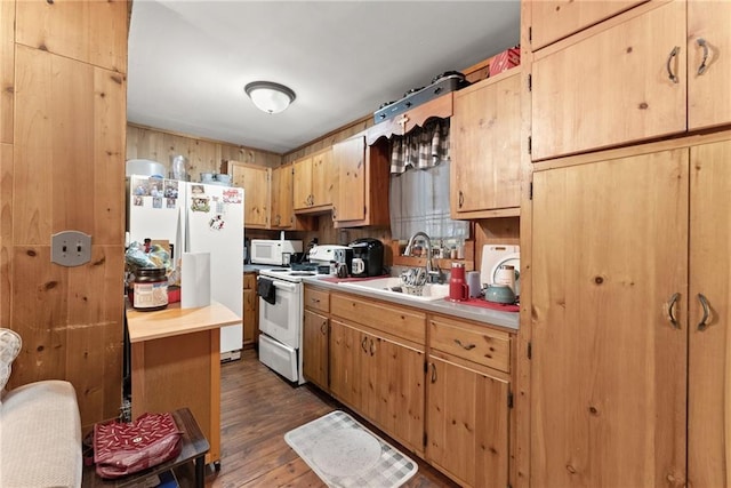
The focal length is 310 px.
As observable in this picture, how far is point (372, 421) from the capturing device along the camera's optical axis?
2.03 m

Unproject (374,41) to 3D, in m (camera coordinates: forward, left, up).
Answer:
(1.98, -0.05, 1.27)

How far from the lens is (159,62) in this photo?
2234 millimetres

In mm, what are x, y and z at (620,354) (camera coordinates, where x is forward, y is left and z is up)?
(1062, -862, -374)

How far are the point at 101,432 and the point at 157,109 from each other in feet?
9.75

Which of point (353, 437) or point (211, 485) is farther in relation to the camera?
point (353, 437)

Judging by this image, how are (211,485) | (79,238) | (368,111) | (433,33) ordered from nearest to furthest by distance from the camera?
(79,238)
(211,485)
(433,33)
(368,111)

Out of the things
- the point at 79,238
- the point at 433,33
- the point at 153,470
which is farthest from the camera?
the point at 433,33

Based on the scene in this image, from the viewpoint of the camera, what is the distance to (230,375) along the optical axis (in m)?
2.87

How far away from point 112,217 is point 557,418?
6.28ft

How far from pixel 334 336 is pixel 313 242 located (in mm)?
1797

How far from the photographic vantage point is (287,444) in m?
1.91

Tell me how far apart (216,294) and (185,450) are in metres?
2.30

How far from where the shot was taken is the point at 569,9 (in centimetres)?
119

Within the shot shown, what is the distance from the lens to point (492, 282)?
1.76 meters

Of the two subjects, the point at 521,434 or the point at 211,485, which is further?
the point at 211,485

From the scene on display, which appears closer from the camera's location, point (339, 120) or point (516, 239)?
point (516, 239)

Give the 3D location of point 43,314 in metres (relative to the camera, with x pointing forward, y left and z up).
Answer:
(1.15, 1.18, -0.26)

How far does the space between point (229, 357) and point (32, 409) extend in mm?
2451

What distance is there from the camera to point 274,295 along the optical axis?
2.91 metres

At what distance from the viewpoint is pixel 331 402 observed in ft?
7.93

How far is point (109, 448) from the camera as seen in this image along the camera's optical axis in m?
1.00

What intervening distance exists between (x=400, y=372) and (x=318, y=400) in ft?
3.13
